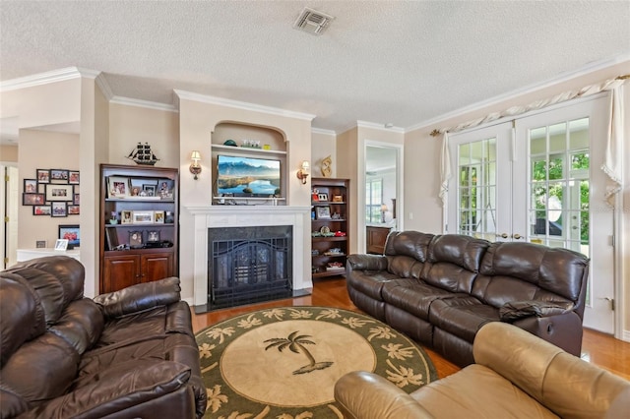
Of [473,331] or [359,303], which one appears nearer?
[473,331]

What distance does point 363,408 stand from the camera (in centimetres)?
107

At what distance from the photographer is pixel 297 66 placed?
3.08 metres

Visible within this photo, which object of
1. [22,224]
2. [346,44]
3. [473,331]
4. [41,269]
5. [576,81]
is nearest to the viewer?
[41,269]

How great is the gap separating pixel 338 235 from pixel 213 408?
3.83m

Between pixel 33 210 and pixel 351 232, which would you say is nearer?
pixel 33 210

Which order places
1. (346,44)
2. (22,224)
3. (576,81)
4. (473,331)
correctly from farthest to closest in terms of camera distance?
(22,224) → (576,81) → (346,44) → (473,331)

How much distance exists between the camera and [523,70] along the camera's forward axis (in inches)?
124

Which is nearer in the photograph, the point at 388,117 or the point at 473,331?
the point at 473,331

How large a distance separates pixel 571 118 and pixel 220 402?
448 centimetres

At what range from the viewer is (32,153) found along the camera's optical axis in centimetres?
379

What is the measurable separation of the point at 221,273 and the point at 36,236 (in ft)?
8.26

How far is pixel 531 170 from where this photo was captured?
3588 millimetres

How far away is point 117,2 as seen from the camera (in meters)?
2.12

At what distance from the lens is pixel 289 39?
2600 millimetres

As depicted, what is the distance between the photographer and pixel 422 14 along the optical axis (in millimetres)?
2246

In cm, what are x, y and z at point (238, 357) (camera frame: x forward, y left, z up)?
(245, 67, -130)

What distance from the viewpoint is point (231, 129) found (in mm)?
4555

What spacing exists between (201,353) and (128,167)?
254 centimetres

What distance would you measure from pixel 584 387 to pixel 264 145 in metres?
4.46

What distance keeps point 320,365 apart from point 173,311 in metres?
1.27

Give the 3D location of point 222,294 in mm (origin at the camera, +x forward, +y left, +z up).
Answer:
(4035, 1329, -1229)

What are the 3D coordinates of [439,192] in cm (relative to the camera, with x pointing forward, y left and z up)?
(475, -211, 29)
